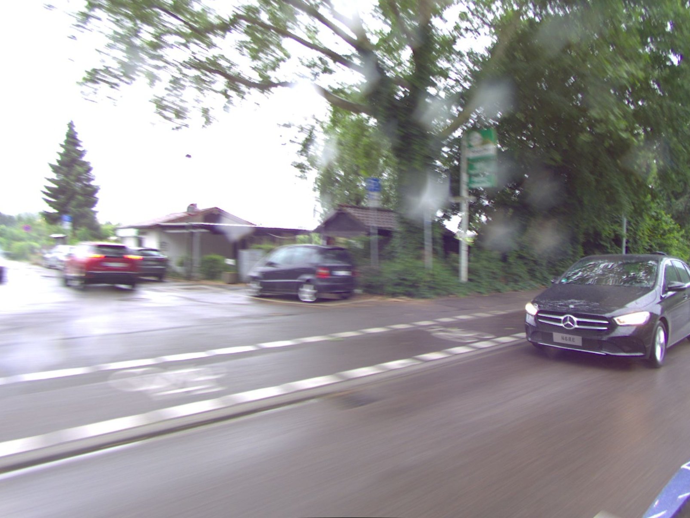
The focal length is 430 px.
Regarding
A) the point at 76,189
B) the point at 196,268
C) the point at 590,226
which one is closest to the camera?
the point at 196,268

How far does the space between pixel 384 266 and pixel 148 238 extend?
19.1 m

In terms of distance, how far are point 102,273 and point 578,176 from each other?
18470mm

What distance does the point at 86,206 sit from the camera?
32589mm

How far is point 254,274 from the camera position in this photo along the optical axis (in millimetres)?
13342

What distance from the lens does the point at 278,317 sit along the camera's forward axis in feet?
26.4

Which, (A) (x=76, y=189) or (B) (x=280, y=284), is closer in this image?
(B) (x=280, y=284)

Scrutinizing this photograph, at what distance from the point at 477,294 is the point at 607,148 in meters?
9.22

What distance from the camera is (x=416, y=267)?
12.4m

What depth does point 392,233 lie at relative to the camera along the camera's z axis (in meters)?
16.4

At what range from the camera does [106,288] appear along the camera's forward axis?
1325cm

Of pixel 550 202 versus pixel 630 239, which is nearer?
pixel 550 202

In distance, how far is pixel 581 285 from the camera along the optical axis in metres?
6.45

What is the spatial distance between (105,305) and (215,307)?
236cm

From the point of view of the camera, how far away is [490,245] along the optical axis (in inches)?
589

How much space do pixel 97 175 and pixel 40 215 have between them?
4750 mm

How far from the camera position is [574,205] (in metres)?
17.5

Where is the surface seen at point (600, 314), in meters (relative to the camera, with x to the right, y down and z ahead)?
(3.51, 0.74, 5.84)

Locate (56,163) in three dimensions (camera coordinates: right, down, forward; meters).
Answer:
(-21.45, -6.85, 32.17)

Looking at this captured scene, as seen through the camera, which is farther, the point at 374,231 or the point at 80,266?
the point at 374,231

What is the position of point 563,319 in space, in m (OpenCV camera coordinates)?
(3.18, 0.85, 6.18)

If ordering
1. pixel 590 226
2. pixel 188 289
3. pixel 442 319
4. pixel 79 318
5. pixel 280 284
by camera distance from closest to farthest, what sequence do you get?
pixel 79 318 → pixel 442 319 → pixel 280 284 → pixel 188 289 → pixel 590 226

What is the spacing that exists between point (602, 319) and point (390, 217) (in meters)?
11.9
